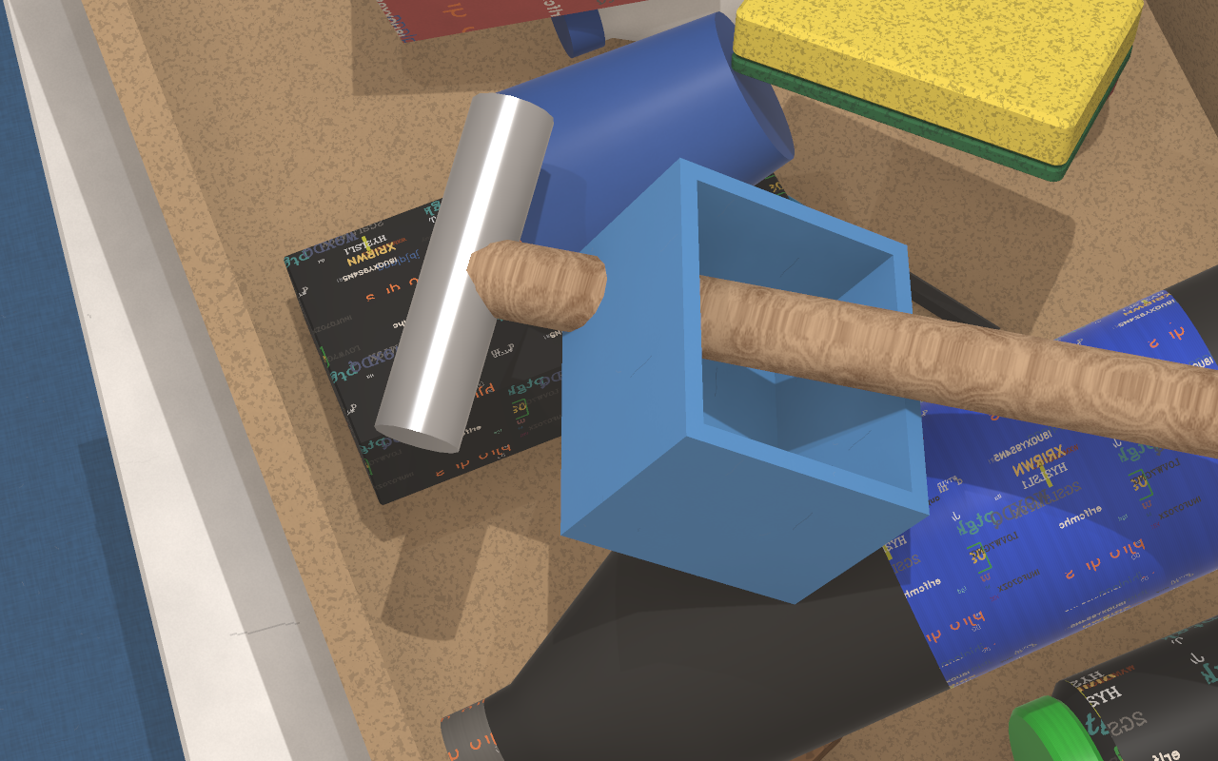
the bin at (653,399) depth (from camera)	69 cm.
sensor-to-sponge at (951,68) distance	76 cm.
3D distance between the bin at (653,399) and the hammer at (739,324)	5 cm.
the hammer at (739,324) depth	72 cm.
